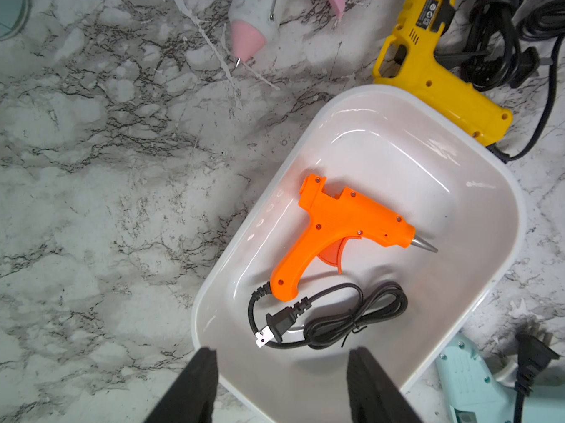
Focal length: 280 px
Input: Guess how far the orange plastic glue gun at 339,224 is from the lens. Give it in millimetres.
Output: Its depth is about 234 mm.
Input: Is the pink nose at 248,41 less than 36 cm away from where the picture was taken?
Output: yes
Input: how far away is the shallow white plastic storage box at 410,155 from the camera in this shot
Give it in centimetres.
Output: It's roughly 24.0 cm from the lens.
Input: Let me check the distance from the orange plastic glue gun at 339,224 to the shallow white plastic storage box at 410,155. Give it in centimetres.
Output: roughly 8.3 cm
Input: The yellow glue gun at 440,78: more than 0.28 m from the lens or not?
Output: no
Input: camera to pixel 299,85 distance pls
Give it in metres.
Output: About 0.248 m from the camera.
